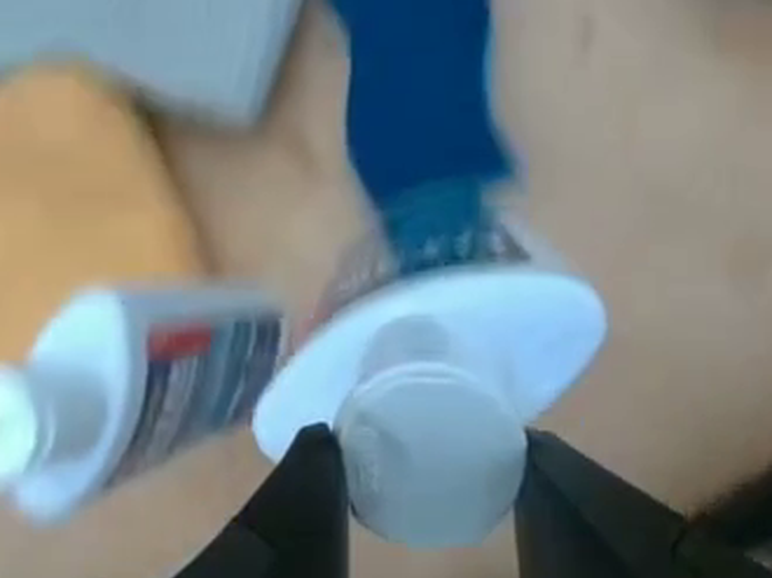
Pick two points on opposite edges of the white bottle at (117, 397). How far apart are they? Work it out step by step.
Physical size ≈ 5.4 cm
Edges: (68, 305), (153, 464)
Apparent size = √((153 − 68)² + (464 − 305)²) = 180 px
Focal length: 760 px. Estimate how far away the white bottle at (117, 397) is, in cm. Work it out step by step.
Distance = focal length × physical size / apparent size = 760 × 5.4 / 180 = 22.8 cm
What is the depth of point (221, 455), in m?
0.35
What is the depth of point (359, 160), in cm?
32.3
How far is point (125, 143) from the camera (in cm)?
32.1
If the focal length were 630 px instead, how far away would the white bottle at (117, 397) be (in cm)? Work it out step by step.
Distance = focal length × physical size / apparent size = 630 × 5.4 / 180 = 18.9 cm
